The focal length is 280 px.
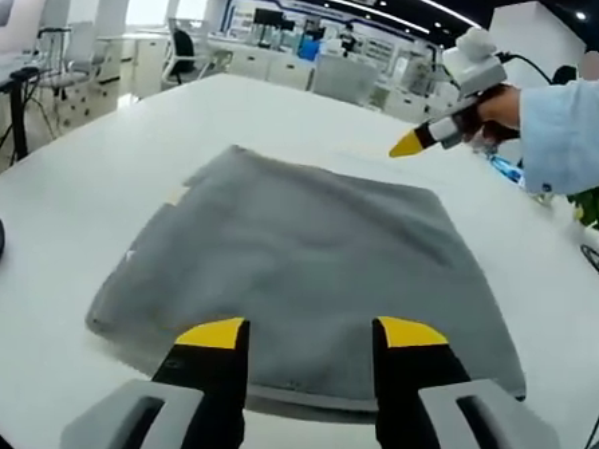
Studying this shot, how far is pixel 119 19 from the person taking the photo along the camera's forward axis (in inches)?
110.05

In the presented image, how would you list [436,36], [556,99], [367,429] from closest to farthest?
1. [367,429]
2. [556,99]
3. [436,36]

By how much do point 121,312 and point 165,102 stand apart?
0.55 meters

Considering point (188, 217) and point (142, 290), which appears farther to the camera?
point (188, 217)

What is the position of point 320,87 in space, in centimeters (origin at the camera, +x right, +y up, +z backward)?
(17.5, 119.2, -228.9)

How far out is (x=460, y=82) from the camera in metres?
0.26

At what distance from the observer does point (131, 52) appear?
299.0 cm

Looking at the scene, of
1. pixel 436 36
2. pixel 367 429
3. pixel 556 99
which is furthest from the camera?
pixel 436 36

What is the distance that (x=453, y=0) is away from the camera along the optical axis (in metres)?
3.27

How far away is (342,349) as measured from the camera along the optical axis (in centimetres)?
19.8

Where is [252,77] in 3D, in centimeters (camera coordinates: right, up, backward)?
(-49.2, 144.5, -253.7)

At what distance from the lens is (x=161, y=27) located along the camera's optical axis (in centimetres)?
420.9

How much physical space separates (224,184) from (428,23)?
6613 millimetres

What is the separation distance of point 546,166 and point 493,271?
0.18 m

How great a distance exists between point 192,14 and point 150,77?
12.680 ft

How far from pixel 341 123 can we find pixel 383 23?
5960 mm

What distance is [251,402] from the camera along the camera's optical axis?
0.15 metres

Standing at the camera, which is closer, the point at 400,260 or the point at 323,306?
the point at 323,306

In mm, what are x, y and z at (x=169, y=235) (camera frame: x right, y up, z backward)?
(-122, -12, -249)

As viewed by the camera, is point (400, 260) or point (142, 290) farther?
point (400, 260)

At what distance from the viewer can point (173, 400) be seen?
0.195ft

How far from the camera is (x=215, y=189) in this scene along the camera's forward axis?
0.33 meters
